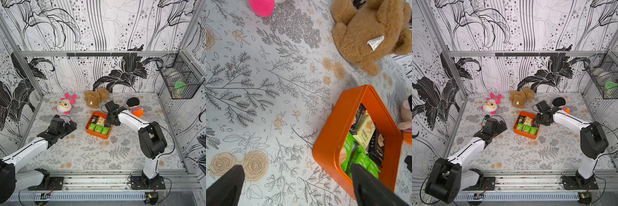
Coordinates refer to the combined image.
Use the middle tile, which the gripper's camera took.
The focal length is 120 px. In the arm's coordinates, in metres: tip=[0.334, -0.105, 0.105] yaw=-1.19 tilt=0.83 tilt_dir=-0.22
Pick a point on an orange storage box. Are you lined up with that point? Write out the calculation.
Orange storage box: pixel (329, 142)
Spot straight below the gripper: (261, 149)
Gap right in the image ≈ 0.107 m
Gap up in the image ≈ 0.006 m
Image right, in the arm's axes = (cos(yaw), sin(yaw)) = (cos(-1.19), sin(-1.19)) = (0.372, -0.928)
Image up, in the arm's axes = (-sin(yaw), cos(yaw)) = (0.928, 0.372)
Move = gap right · image right + gap up · image up = 0.107 · (0.372, -0.928) + 0.006 · (0.928, 0.372) = (0.045, -0.097) m
Target = tip + move = (0.334, -0.105) + (0.045, -0.097) = (0.379, -0.202) m
Distance to move = √(0.045² + (-0.097)²) = 0.107 m
Lined up (within 0.02 m)? 0.107 ≥ 0.02, so no
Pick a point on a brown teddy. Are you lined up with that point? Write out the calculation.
Brown teddy: pixel (372, 35)
Spot straight below the gripper: (261, 149)
Gap right in the image ≈ 0.192 m
Gap up in the image ≈ 0.202 m
Image right, in the arm's axes = (cos(yaw), sin(yaw)) = (cos(-1.19), sin(-1.19)) = (0.372, -0.928)
Image up, in the arm's axes = (-sin(yaw), cos(yaw)) = (0.928, 0.372)
Move = gap right · image right + gap up · image up = 0.192 · (0.372, -0.928) + 0.202 · (0.928, 0.372) = (0.259, -0.103) m
Target = tip + move = (0.334, -0.105) + (0.259, -0.103) = (0.593, -0.208) m
Distance to move = √(0.259² + (-0.103)²) = 0.279 m
Lined up (within 0.02 m)? 0.279 ≥ 0.02, so no
